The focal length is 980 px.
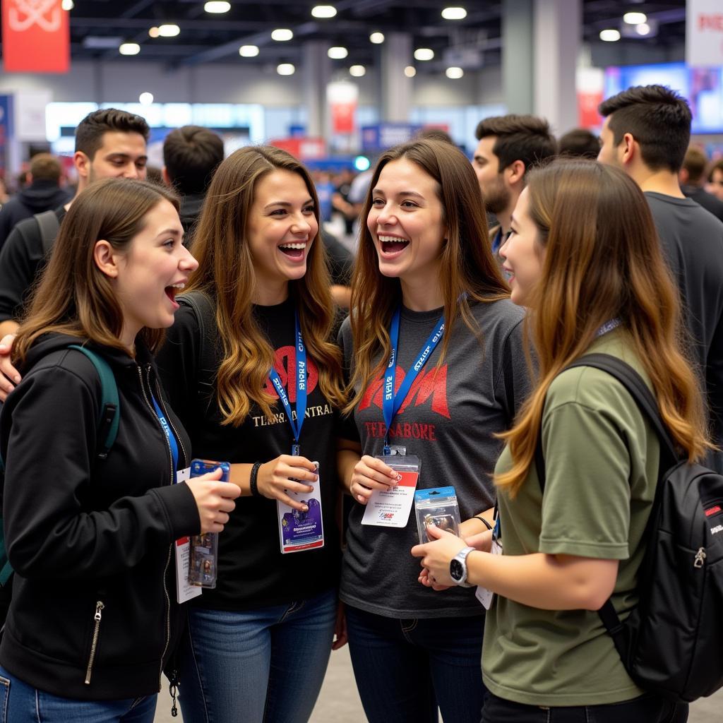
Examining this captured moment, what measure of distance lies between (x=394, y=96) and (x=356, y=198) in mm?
10333

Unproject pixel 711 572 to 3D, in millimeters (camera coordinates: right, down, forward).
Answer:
(522, 314, 1454)

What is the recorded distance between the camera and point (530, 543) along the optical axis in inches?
62.4

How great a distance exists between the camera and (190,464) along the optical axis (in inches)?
77.9

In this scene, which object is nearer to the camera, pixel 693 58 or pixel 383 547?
pixel 383 547

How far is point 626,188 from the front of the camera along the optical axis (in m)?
1.54

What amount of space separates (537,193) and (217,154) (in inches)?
110

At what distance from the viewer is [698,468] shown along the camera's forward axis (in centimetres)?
153

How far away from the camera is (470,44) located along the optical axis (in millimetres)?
23656

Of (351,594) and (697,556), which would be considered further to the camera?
(351,594)

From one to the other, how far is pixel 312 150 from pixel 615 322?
21183 millimetres

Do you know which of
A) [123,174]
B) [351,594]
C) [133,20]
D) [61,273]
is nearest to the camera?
[61,273]

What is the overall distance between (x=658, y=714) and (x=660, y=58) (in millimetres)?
29082

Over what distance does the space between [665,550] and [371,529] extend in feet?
2.49

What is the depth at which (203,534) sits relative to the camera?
6.54 feet

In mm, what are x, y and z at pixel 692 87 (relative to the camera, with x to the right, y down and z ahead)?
(5205, -4316, 15344)

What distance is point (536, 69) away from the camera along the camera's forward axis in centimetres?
1327

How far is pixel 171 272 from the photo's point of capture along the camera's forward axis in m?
1.85

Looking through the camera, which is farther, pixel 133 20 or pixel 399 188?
pixel 133 20

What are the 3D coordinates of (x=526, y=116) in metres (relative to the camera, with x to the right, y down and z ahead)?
(0.79, -1.18, 4.68)

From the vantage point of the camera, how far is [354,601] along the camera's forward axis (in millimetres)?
2109

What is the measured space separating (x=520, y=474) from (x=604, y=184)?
1.56 feet

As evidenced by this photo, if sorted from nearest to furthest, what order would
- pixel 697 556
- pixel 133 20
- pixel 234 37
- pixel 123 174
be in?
pixel 697 556 → pixel 123 174 → pixel 133 20 → pixel 234 37
